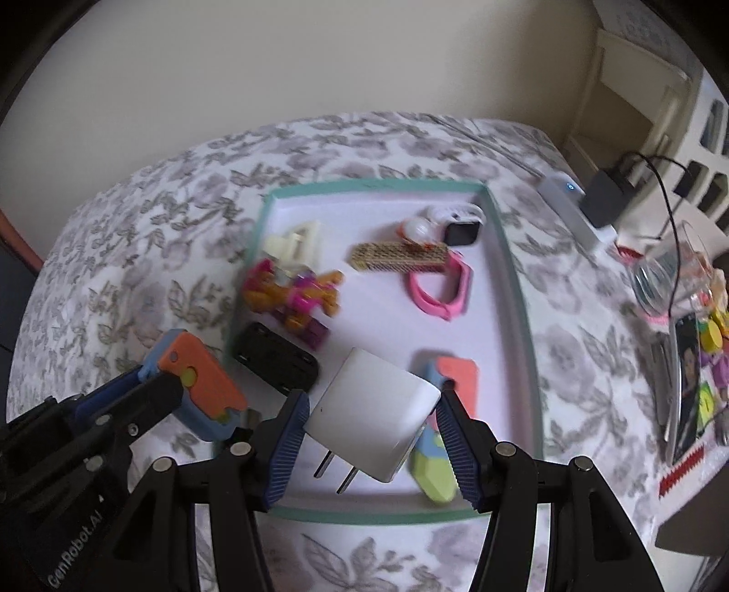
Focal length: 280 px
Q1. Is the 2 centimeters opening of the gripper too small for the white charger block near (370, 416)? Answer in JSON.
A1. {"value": true}

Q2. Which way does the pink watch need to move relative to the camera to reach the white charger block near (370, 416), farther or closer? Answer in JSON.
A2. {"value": "closer"}

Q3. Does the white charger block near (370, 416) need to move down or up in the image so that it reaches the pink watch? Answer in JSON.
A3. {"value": "up"}

